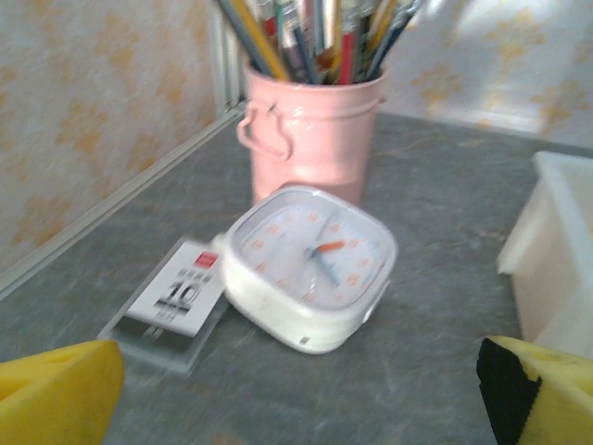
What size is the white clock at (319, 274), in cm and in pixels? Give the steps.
Actual size ≈ 9.1 cm
Edge pixels: (233, 224), (374, 306)
Apparent size = √((374 - 233)² + (306 - 224)²) = 163 px
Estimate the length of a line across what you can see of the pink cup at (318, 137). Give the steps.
Actual size ≈ 9.4 cm
Edge pixels: (237, 133), (371, 141)
Apparent size = √((371 - 237)² + (141 - 133)²) = 134 px
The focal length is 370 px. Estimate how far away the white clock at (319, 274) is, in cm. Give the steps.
Distance from the camera = focal length · actual size / apparent size = 370 · 9.1 / 163 = 20.7 cm
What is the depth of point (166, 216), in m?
0.296
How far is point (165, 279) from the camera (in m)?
0.229
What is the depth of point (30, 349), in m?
0.200
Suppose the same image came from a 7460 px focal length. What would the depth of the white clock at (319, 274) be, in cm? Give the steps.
Distance from the camera = focal length · actual size / apparent size = 7460 · 9.1 / 163 = 416.5 cm
